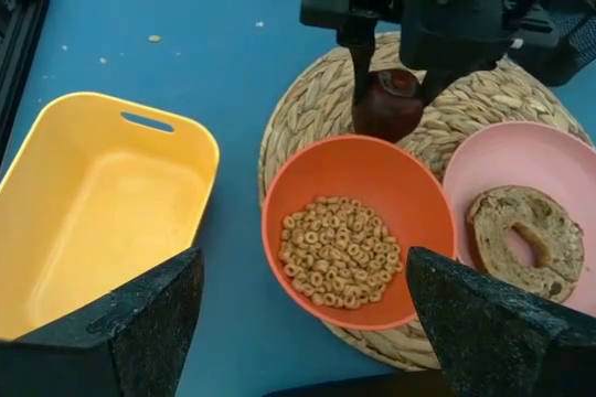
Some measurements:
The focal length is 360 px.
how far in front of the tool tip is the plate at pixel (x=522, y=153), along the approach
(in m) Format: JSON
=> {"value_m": 0.263}
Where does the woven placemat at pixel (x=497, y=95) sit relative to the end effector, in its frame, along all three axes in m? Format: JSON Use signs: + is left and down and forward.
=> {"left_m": -0.233, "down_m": -0.032, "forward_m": 0.322}
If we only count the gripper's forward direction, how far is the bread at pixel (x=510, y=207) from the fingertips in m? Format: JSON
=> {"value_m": 0.215}
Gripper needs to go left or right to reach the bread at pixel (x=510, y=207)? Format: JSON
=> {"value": "right"}
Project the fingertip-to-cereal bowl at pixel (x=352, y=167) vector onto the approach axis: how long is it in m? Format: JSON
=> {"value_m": 0.208}
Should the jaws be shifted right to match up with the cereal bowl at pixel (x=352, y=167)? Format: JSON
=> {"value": true}
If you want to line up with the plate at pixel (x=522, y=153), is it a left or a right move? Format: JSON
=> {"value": "right"}
